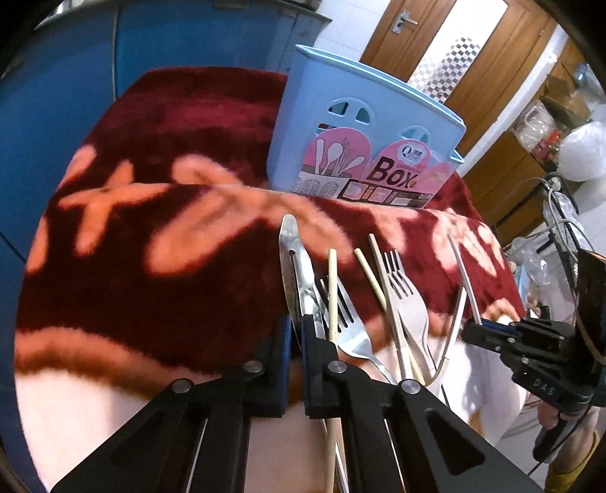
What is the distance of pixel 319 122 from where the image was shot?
0.14m

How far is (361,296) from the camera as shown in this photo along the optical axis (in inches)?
5.94

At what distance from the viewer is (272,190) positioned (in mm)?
195

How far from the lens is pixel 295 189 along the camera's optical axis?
18.5 cm

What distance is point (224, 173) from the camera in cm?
19.2

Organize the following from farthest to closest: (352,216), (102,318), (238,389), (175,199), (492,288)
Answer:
(492,288), (352,216), (175,199), (102,318), (238,389)

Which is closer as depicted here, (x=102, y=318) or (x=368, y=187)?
(x=102, y=318)

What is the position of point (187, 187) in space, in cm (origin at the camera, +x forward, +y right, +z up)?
(15.1, -8.0, 5.2)

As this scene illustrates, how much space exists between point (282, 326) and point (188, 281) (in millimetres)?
60

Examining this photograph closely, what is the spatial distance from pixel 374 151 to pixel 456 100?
1.42 m

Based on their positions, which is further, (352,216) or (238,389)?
(352,216)

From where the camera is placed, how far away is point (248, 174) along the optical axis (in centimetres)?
20.0

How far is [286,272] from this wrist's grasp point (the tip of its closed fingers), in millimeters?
29

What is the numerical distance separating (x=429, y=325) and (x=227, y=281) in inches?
5.97

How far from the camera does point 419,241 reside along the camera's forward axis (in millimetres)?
203

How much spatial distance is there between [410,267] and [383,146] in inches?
3.90

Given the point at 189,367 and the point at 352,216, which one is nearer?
the point at 189,367

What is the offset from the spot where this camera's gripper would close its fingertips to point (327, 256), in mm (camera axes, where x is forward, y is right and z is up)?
(27, 20, 37)

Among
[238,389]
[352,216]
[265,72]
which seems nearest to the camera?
[238,389]

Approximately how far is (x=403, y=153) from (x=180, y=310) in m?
0.19

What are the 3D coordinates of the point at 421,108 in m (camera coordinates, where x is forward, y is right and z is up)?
(0.121, 0.086, 0.105)

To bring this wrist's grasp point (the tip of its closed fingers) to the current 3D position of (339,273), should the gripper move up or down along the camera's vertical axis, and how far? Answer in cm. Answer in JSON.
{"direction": "up", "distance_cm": 2.5}

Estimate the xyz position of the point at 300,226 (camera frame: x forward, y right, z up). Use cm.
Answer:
(16.4, 0.2, 2.3)

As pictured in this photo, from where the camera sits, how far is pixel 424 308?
150 mm

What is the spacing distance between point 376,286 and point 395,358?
0.05 meters

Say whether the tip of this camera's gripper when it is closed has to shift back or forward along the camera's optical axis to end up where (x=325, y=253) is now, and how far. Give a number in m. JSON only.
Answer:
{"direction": "forward", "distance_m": 0.027}

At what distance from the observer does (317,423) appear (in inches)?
4.16
